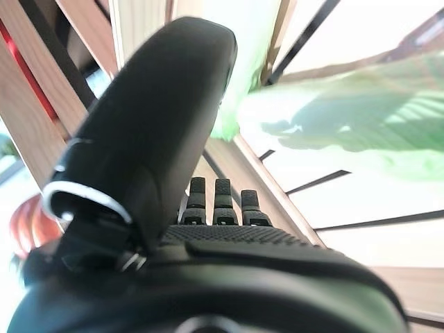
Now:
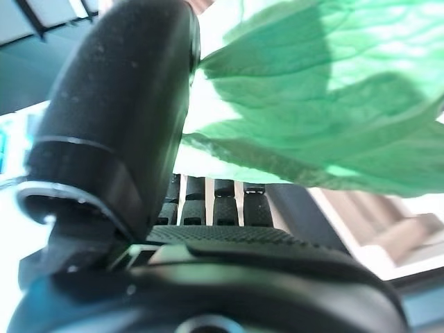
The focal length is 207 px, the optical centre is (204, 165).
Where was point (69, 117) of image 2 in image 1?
moved
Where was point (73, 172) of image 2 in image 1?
on the gripper
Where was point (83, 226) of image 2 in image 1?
on the gripper
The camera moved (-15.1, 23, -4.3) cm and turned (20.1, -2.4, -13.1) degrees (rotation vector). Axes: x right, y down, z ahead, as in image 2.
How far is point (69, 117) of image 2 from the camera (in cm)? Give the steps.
In image 1: it moved, so can't triangulate
Depth ≈ 4.9 cm
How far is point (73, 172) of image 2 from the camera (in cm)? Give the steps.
In image 1: it moves with the camera, so can't triangulate
Depth ≈ 4.6 cm
